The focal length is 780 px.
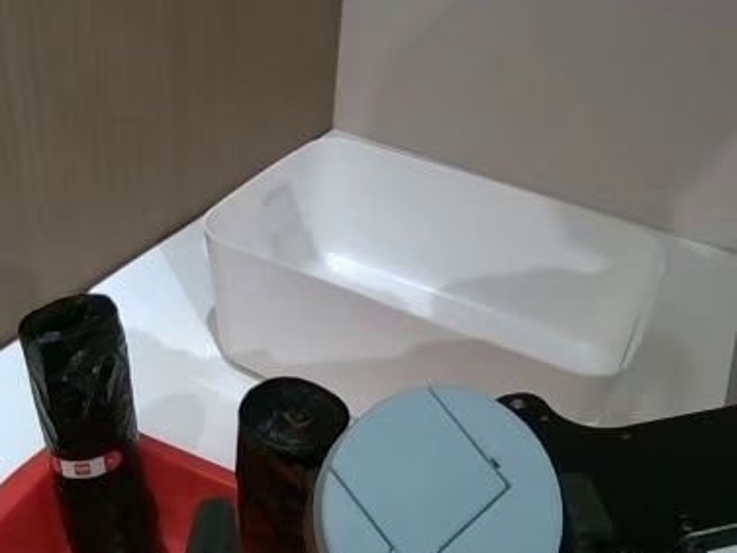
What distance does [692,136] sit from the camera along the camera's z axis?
2.357ft

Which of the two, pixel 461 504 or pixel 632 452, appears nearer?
pixel 461 504

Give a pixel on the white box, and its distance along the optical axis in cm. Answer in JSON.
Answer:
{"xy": [400, 312], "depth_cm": 45.4}

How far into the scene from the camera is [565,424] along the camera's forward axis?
9.29 inches

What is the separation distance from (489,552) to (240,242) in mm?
435

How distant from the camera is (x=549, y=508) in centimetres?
16.2

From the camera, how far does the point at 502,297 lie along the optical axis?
2.083 feet

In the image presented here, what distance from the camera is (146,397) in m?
0.551

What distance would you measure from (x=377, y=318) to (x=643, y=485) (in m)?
0.266

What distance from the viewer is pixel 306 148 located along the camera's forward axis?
0.609 m

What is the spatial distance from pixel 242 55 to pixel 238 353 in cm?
29.3

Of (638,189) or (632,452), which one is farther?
(638,189)

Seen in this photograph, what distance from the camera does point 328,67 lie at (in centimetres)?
84.7

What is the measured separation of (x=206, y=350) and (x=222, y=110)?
0.780 ft

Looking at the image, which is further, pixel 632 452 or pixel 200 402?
pixel 200 402

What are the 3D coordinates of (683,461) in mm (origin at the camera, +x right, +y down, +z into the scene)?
(88, 52, 218)

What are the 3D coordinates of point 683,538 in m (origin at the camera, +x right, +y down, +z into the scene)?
(0.080, 0.067, 0.198)

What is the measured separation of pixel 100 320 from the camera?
0.357 meters
